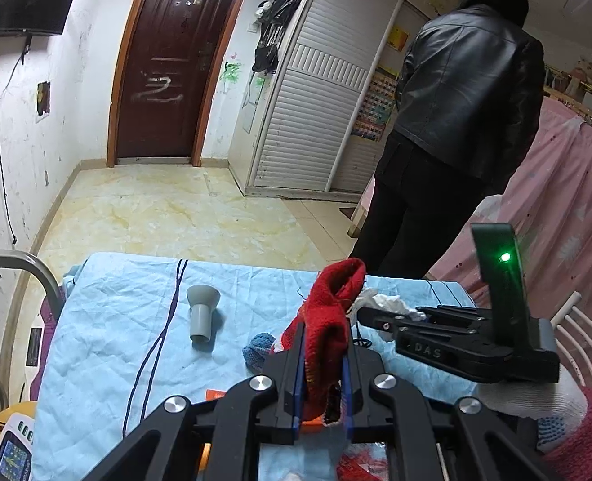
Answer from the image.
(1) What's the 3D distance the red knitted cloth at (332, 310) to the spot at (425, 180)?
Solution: roughly 72.4 cm
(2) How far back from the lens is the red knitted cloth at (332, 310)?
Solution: roughly 11.0 cm
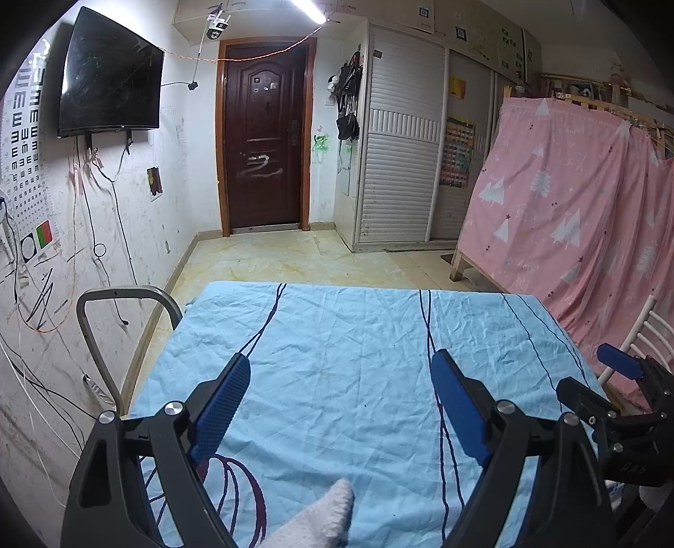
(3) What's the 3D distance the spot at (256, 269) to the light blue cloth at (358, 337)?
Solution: roughly 180.0 cm
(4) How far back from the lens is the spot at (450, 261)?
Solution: roughly 227.9 cm
